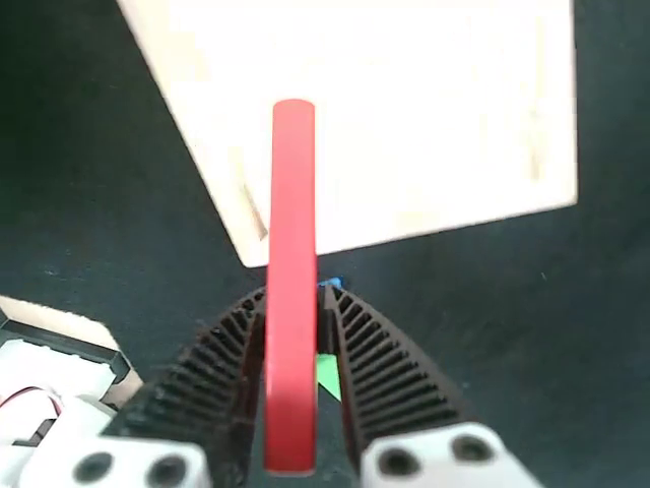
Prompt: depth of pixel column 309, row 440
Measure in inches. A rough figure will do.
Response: 4 inches

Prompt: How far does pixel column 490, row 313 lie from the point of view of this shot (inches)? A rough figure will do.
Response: 8 inches

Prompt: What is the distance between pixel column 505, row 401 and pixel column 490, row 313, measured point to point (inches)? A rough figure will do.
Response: 2 inches

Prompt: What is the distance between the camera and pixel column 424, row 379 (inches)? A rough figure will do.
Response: 4 inches

